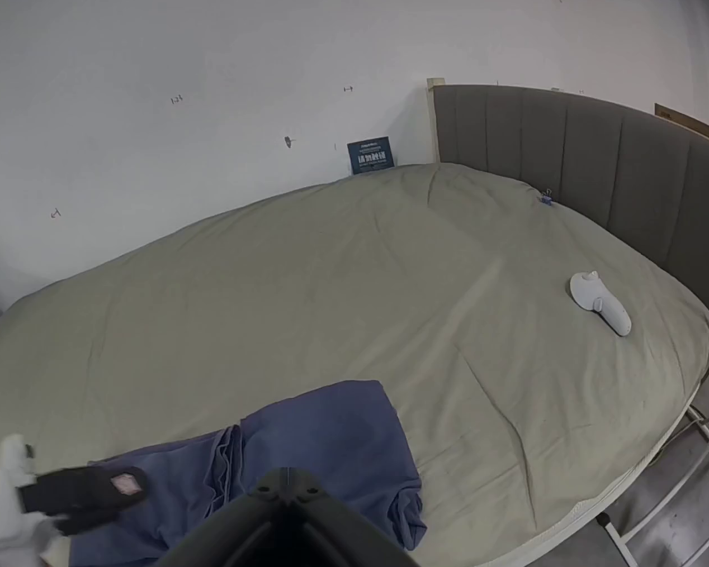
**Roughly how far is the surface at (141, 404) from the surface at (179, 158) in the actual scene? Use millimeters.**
952 millimeters

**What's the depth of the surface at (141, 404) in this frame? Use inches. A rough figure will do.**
14 inches

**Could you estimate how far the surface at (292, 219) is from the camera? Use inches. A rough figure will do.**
34 inches

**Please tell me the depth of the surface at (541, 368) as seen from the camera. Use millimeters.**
362 millimeters

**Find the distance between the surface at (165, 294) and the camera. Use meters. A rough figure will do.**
0.62 meters

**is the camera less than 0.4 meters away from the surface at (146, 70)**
no

